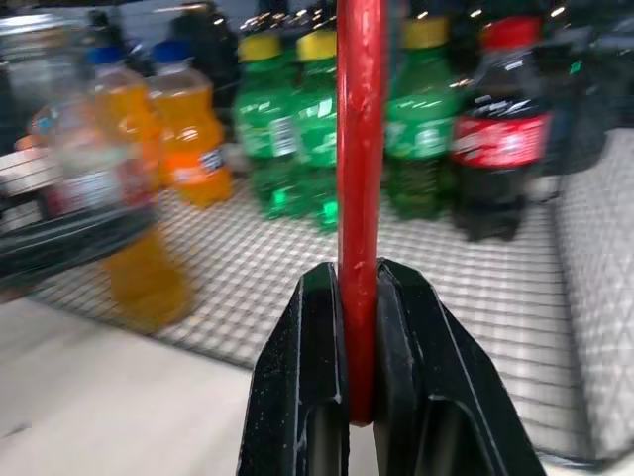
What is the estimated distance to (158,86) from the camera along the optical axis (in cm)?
36.4

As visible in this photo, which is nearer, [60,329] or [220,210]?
[60,329]

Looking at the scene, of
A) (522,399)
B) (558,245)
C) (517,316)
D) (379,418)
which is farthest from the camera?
(558,245)

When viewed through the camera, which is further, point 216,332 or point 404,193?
point 404,193

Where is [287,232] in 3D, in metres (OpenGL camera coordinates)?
(-0.023, 0.005, -0.363)

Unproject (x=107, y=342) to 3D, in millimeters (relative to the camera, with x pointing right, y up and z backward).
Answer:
(-137, -70, -258)

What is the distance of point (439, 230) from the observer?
0.337m

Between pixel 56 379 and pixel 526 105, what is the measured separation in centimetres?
34.5

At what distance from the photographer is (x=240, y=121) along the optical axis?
337mm

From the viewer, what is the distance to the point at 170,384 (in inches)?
8.81

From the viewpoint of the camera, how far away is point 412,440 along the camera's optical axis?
0.061 metres

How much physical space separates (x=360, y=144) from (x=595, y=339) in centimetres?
22.2

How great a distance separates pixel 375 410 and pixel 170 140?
1.195 ft

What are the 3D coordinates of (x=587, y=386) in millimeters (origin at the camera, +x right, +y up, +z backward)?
(136, -73, -190)

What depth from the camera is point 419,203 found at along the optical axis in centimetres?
34.0

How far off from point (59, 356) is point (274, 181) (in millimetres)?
210

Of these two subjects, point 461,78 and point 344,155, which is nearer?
point 344,155

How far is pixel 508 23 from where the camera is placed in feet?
0.811

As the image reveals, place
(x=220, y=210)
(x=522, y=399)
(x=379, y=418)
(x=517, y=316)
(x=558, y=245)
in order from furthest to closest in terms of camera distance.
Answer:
(x=220, y=210), (x=558, y=245), (x=517, y=316), (x=522, y=399), (x=379, y=418)

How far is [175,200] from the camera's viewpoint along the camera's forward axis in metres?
0.444

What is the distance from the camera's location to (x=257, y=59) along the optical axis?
0.315 meters

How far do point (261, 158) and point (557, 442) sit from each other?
0.280 meters
